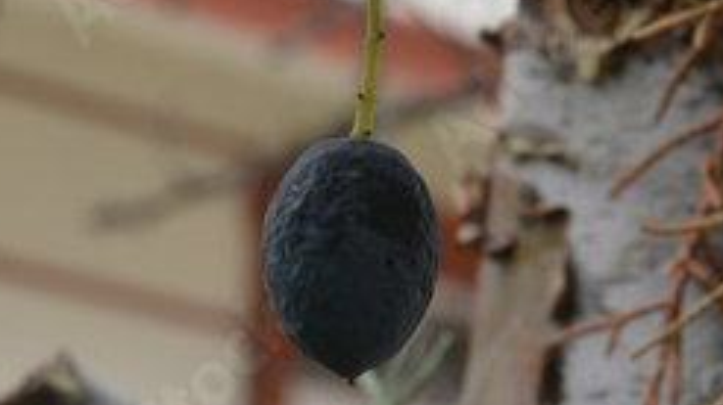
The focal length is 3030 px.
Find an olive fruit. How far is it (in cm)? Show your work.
Pixel: (351, 253)
Edges: (345, 377), (357, 139)
Size in the image = √((357 - 345)² + (377 - 139)²) = 238 px
Physical size ≈ 2.4 cm
Depth = focal length · physical size / size in the image = 3030 · 2.4 / 238 = 30.6 cm
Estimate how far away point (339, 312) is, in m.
0.30
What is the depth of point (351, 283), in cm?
29.7
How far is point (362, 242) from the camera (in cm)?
30.1
